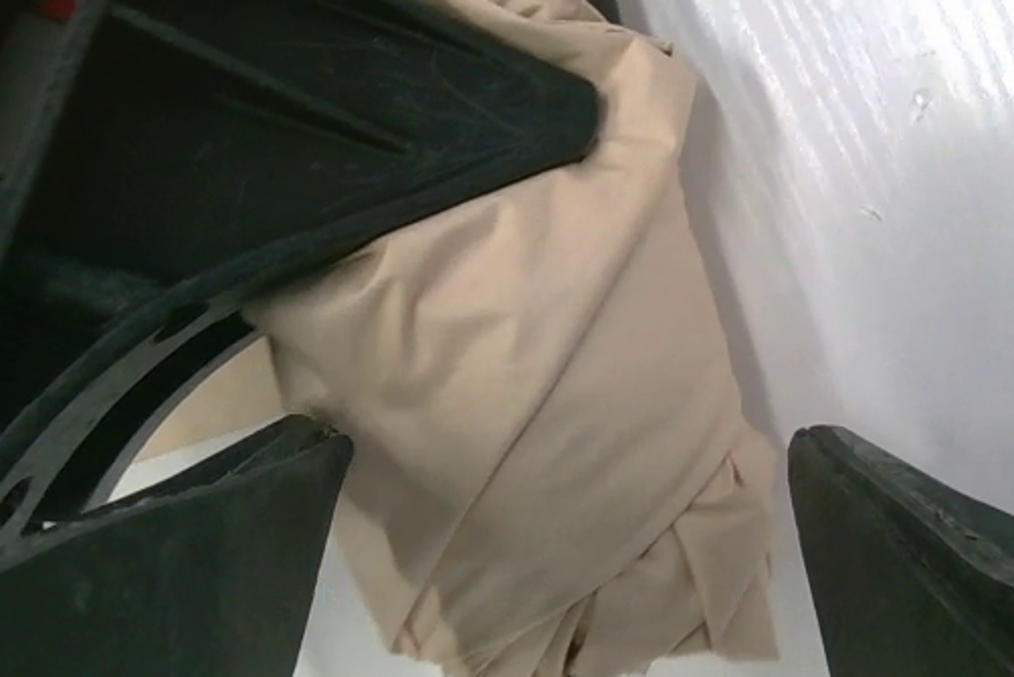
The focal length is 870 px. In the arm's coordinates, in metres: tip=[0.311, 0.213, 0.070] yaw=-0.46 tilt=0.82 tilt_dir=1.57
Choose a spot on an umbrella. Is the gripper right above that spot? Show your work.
Umbrella: at (534, 395)
Where the gripper would land: (560, 436)
Error right in the image ≈ -0.001 m
Error up in the image ≈ 0.009 m
Image right, in the arm's axes = (cos(yaw), sin(yaw)) = (cos(-0.46), sin(-0.46)) = (0.896, -0.444)
Image up, in the arm's axes = (-sin(yaw), cos(yaw)) = (0.444, 0.896)
Move = error right * image right + error up * image up = -0.001 * (0.896, -0.444) + 0.009 * (0.444, 0.896) = (0.003, 0.009) m
Goal = tip + move = (0.311, 0.213) + (0.003, 0.009) = (0.314, 0.222) m
Distance to move = sqrt(0.003^2 + 0.009^2) = 0.009 m
Lined up (within 0.02 m)? 0.009 < 0.02, so yes
